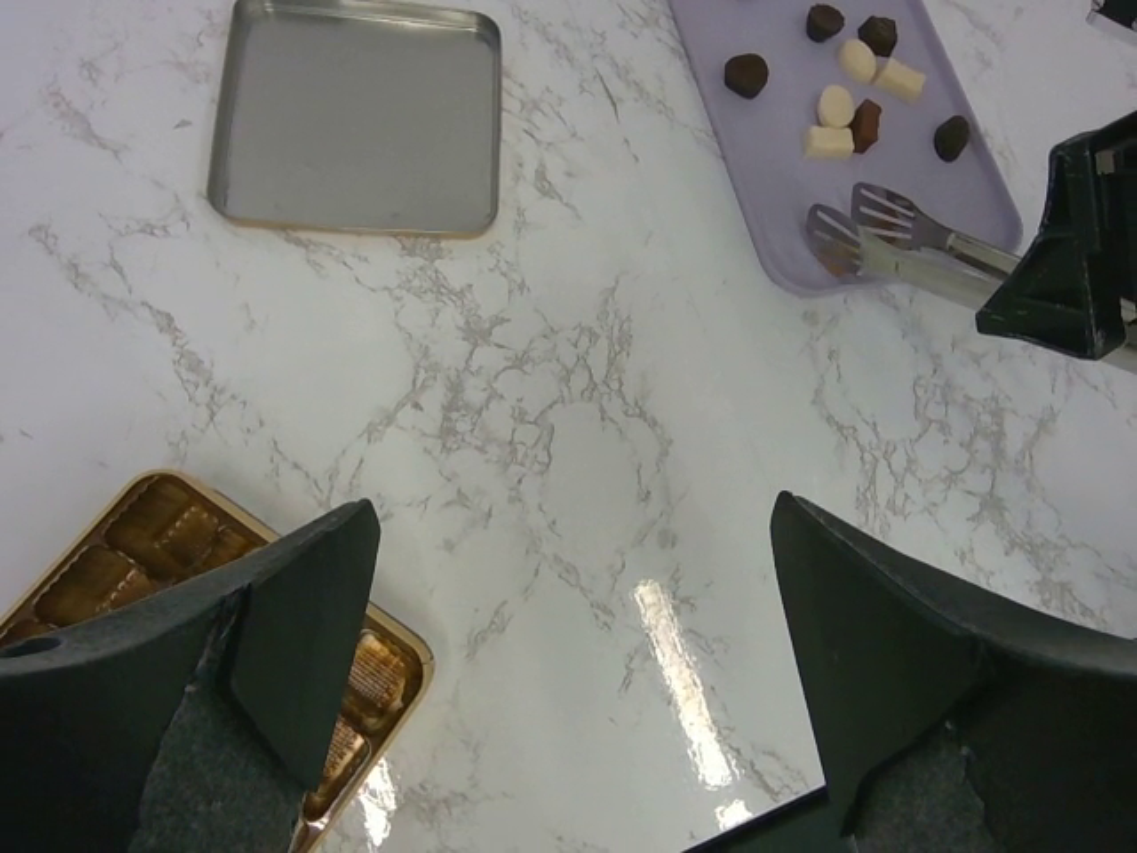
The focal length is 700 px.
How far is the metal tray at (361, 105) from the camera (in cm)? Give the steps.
Actual size: about 18.9 cm
Edge pixels: (218, 109), (499, 121)
Size in the image = sqrt((499 - 218)^2 + (121 - 109)^2) = 281 px
Depth = focal length * actual size / size in the image = 700 * 18.9 / 281 = 47.1 cm
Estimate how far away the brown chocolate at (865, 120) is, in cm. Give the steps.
Actual size: about 3.9 cm
Edge pixels: (861, 154), (868, 101)
Size in the image = sqrt((868 - 861)^2 + (154 - 101)^2) = 53 px
Depth = focal length * actual size / size in the image = 700 * 3.9 / 53 = 51.5 cm
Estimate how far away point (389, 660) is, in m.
0.368
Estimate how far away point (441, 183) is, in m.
0.477
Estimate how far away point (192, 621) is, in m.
0.083
